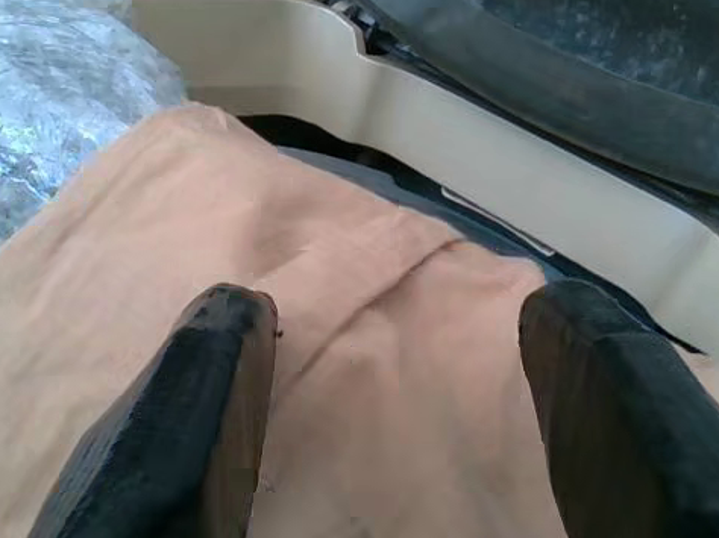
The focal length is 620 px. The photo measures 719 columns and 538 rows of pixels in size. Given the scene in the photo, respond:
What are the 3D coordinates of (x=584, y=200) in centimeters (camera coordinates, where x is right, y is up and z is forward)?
(16.1, 4.9, 43.8)

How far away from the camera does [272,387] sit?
0.339 ft

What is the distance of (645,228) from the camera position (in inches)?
16.49

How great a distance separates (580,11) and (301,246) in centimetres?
36.6

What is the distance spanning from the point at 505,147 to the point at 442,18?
0.10 metres

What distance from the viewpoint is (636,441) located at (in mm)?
63

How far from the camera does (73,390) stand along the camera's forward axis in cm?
10.7

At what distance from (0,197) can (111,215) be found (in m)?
0.03

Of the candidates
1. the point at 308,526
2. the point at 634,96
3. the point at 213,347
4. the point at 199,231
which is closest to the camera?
the point at 213,347

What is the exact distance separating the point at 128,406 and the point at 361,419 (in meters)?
0.05

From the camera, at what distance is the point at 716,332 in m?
0.40

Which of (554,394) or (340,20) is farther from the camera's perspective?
(340,20)

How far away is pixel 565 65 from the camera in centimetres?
40.6

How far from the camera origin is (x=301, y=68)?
0.46 meters

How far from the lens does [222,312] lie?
0.08 metres

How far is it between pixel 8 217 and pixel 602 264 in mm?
401

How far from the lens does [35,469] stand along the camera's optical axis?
101 millimetres

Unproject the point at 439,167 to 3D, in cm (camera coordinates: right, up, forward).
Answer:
(6.3, 8.1, 48.4)

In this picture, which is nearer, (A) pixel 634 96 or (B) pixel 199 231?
(B) pixel 199 231

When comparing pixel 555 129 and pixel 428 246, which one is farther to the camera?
pixel 555 129

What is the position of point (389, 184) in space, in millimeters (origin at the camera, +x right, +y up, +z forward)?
(24, 70, 501)

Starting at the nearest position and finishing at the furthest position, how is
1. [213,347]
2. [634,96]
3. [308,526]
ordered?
[213,347]
[308,526]
[634,96]

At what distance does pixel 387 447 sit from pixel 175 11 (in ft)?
1.05
